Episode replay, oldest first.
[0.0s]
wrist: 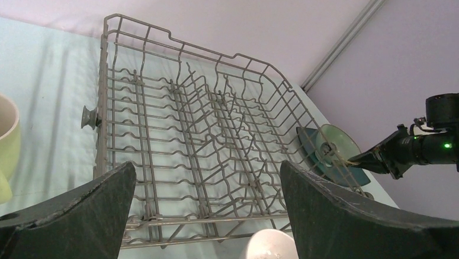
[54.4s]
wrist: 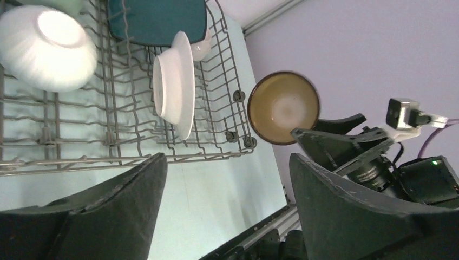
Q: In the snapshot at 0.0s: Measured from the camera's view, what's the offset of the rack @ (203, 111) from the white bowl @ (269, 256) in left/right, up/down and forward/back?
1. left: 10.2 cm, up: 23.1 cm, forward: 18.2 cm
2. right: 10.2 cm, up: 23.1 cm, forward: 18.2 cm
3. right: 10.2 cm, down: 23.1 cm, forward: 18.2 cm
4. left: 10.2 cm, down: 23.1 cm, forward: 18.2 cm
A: 1. left: 10.2 cm, up: 23.1 cm, forward: 18.2 cm
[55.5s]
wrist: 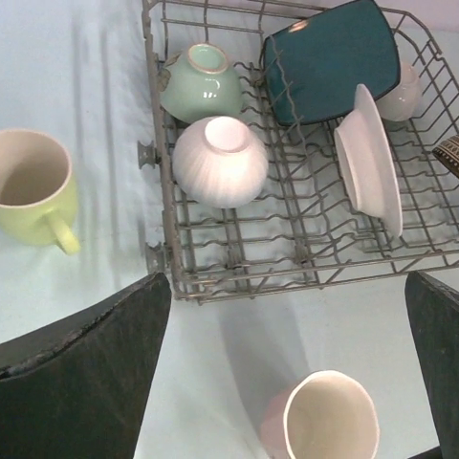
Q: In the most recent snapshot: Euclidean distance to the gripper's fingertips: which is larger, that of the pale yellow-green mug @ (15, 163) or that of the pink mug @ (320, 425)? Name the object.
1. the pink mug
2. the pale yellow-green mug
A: 2. the pale yellow-green mug
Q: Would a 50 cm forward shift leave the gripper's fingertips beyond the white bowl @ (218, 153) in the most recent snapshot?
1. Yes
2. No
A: 1. Yes
